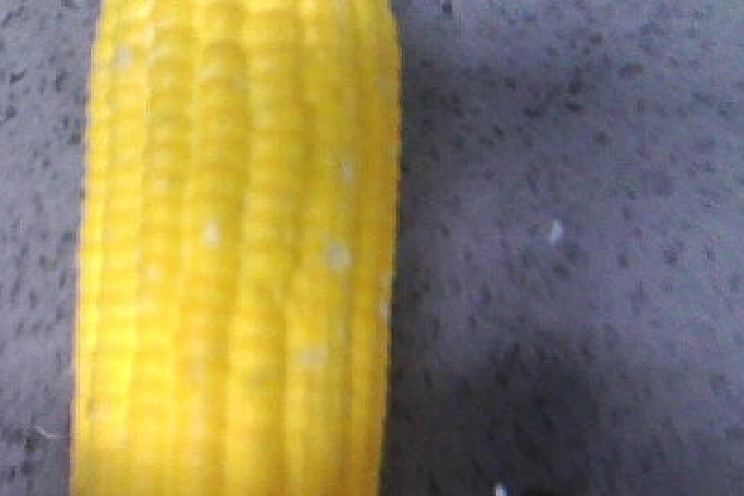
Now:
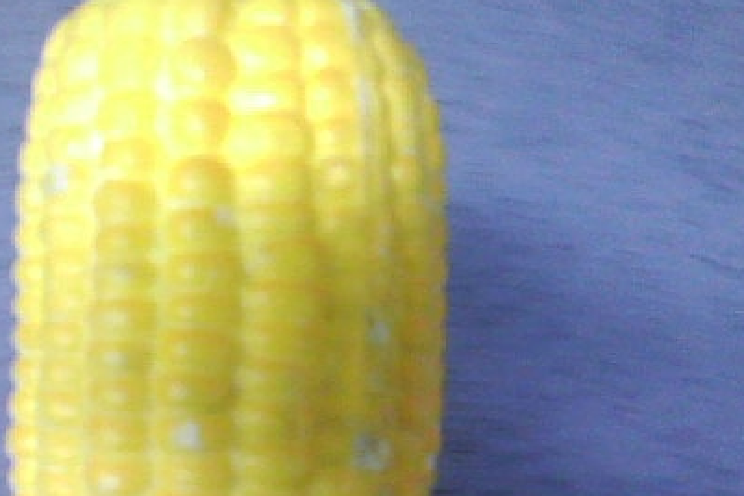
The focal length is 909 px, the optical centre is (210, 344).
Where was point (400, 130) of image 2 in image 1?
moved
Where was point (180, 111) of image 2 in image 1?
moved
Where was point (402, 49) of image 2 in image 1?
moved
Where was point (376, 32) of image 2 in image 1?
moved
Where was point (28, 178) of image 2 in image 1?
moved
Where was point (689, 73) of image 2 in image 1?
out of view
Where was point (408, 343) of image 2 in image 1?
moved
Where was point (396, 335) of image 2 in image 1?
moved
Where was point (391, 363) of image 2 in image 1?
moved
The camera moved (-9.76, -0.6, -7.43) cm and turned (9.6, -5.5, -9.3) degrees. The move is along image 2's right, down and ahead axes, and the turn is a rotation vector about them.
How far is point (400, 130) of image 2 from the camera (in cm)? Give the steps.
In image 1: it moved, so can't triangulate
Depth by eye ≈ 9.1 cm
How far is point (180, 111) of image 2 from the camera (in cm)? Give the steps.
In image 1: it moved, so can't triangulate
Depth by eye ≈ 8.5 cm
